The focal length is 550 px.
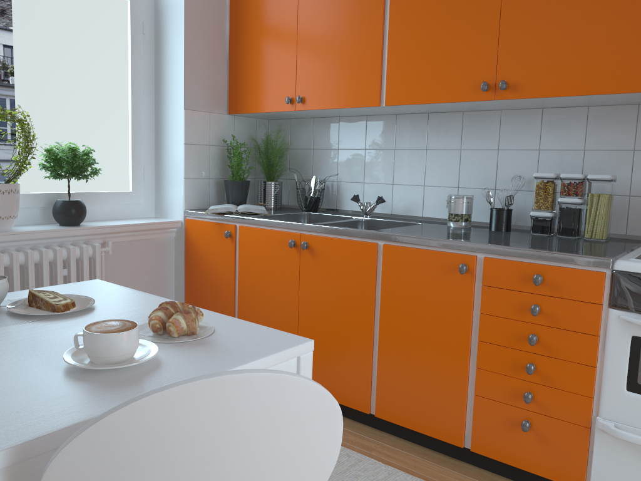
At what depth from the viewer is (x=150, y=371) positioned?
0.95 metres

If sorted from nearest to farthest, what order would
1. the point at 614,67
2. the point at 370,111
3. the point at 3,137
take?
1. the point at 614,67
2. the point at 3,137
3. the point at 370,111

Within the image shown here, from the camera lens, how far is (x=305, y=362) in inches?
44.4

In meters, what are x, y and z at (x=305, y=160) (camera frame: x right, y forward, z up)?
(0.01, 3.37, 0.45)

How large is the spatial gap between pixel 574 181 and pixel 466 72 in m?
0.63

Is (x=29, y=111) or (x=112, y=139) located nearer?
(x=29, y=111)

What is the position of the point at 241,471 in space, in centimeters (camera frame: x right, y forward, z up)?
(-9, 77, -33)

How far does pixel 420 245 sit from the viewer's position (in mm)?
2188

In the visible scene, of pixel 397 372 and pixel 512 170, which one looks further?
pixel 512 170

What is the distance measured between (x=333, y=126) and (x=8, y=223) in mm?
1761

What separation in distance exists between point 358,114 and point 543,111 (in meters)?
0.94

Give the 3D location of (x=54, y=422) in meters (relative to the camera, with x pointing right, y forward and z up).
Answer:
(-0.34, 0.75, -0.25)

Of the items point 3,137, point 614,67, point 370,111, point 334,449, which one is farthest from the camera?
point 370,111

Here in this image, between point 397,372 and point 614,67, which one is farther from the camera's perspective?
point 397,372

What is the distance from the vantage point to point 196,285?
3070mm

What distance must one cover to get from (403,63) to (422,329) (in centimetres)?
119

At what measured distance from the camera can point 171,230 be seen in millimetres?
3119

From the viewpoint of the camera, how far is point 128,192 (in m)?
3.08

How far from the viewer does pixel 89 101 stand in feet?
9.41

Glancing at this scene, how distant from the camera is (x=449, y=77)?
2373 mm

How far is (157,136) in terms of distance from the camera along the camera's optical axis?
3.19 meters

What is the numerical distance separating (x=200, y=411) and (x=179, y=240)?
2.52m

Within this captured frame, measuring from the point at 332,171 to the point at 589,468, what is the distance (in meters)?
1.97
